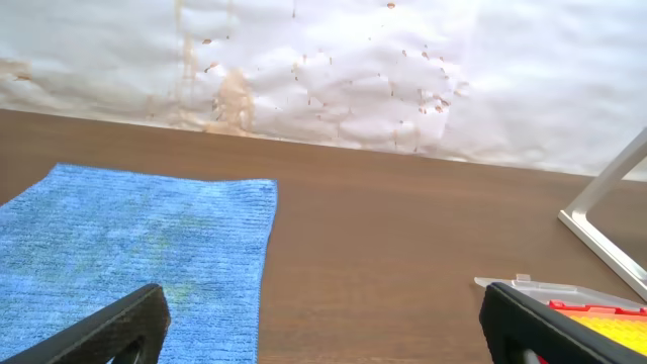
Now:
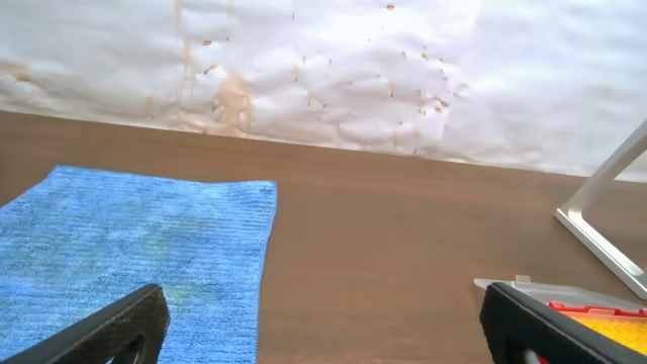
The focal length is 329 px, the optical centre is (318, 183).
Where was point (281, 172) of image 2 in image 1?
[281, 170]
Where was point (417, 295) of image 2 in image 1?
[417, 294]
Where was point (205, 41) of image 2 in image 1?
[205, 40]
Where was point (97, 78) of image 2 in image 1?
[97, 76]
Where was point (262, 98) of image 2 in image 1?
[262, 97]
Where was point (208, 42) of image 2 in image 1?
[208, 41]
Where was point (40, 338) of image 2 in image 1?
[41, 336]
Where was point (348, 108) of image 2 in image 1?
[348, 107]
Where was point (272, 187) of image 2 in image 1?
[272, 186]
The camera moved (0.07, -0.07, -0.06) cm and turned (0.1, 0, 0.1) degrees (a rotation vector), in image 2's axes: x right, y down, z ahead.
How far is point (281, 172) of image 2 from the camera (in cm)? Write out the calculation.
In image 1: (281, 170)
Lens distortion: small
With the camera's turn undone = (281, 170) rotated by (-0.1, 0, -0.1) degrees = (281, 171)
Shift in y = 171 − 172 = -1 px, too small to triangulate
Depth ≈ 51.7 cm
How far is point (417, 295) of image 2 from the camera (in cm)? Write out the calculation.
In image 1: (417, 294)
Lens distortion: small
With the camera's turn undone = (417, 294) rotated by (-0.1, 0, -0.1) degrees = (417, 294)
Shift in y = 294 − 295 = -1 px, too small to triangulate
Depth ≈ 33.4 cm
